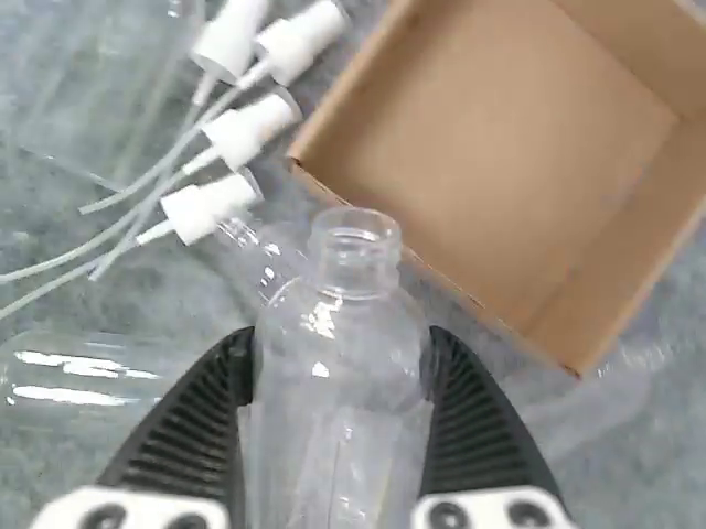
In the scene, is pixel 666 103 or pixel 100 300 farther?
pixel 666 103

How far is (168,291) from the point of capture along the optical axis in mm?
245

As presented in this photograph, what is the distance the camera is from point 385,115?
27.9 centimetres

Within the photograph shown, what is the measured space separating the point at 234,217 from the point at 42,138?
9.6 cm

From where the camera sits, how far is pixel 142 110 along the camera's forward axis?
0.239 m

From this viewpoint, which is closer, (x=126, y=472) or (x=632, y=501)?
(x=126, y=472)

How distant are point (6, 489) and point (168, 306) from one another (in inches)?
4.74

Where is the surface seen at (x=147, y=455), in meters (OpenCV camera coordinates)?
(-0.037, 0.033, 0.086)

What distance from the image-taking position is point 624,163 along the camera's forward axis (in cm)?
29.4

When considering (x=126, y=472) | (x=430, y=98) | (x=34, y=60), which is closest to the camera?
(x=126, y=472)

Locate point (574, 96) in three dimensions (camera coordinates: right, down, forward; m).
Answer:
(0.124, -0.099, 0.293)

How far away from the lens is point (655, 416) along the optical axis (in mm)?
267

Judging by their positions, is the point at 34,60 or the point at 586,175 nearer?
the point at 34,60

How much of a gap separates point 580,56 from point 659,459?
9.08 inches

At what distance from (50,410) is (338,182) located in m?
0.184

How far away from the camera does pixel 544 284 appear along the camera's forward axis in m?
0.289

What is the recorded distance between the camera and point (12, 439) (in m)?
0.242

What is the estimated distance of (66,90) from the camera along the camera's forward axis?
0.235 meters

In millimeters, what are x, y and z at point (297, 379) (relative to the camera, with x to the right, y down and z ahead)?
(-16, 27, 119)

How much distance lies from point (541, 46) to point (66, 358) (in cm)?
30.5

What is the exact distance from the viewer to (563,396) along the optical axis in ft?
0.860

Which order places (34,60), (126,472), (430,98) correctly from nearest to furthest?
(126,472) < (34,60) < (430,98)

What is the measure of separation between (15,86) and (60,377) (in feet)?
0.459
